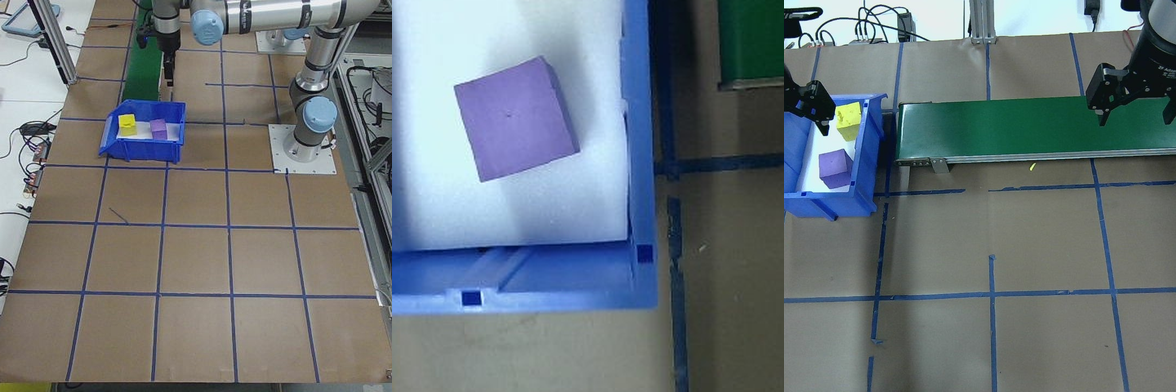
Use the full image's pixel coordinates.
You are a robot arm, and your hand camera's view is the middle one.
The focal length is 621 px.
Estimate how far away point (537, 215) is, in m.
0.433
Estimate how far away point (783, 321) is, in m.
0.463
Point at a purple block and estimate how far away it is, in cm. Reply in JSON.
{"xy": [516, 118], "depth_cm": 36.8}
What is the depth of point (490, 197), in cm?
43.4
